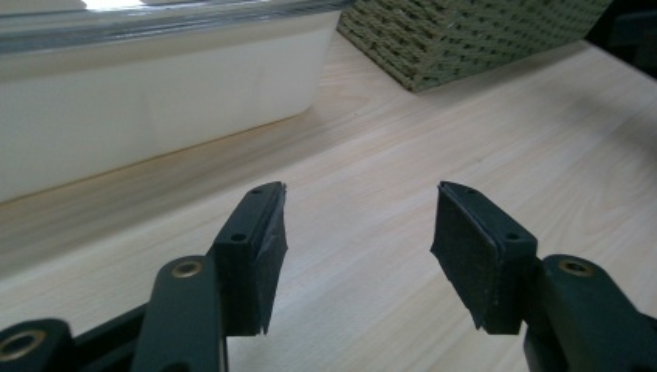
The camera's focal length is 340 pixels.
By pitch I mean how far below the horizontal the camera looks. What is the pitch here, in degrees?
49 deg.

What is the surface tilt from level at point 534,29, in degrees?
86 deg.

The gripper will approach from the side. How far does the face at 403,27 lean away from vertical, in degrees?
0 deg.

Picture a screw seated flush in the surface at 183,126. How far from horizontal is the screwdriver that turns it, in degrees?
4 deg.

